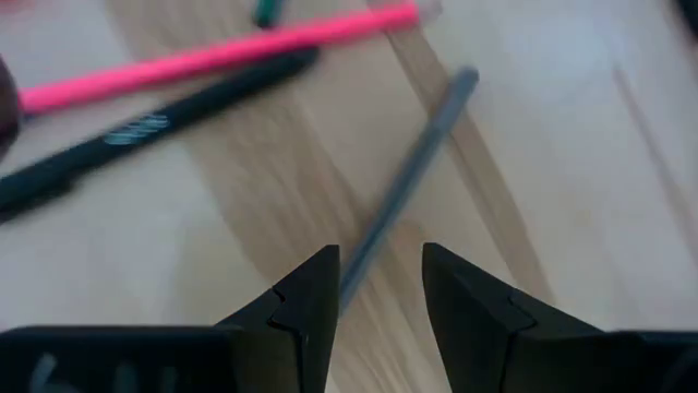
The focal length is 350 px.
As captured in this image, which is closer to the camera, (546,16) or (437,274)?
(437,274)

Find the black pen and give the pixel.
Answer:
(143, 138)

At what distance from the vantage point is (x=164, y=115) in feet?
0.418

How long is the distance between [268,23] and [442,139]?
3.19 inches

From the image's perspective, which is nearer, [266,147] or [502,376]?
[502,376]

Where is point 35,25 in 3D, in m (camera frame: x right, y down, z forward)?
(-0.113, -0.062, 0.125)

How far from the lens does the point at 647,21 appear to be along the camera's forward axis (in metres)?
0.157

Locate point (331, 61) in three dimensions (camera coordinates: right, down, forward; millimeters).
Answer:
(-8, -54, 139)

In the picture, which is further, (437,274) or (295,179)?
(295,179)

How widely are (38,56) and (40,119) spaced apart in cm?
2.3

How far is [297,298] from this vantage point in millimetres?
70

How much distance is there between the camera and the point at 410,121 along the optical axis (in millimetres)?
143

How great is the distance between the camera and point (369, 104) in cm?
14.1

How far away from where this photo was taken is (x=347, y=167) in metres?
0.140

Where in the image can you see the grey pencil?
(414, 174)

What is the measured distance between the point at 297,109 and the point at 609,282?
0.154 meters

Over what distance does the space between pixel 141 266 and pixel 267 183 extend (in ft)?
0.182

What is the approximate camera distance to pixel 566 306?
0.152 meters

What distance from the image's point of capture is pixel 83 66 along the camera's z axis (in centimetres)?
12.7
